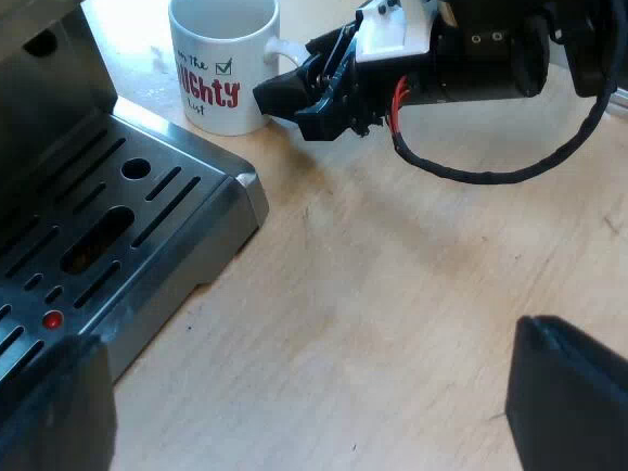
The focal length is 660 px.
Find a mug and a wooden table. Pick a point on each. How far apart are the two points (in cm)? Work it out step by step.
Mug: at (221, 53), depth ≈ 46.2 cm
Wooden table: at (400, 276), depth ≈ 45.6 cm
Gap across the image ≈ 19.9 cm
Depth gap = 46.2 - 45.6 = 0.6 cm
Distance = √(gap across the image² + depth gap²) = √(19.9² + 0.6²) = 19.9 cm
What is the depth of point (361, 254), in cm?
46.5
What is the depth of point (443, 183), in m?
0.507
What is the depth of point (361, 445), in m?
0.384
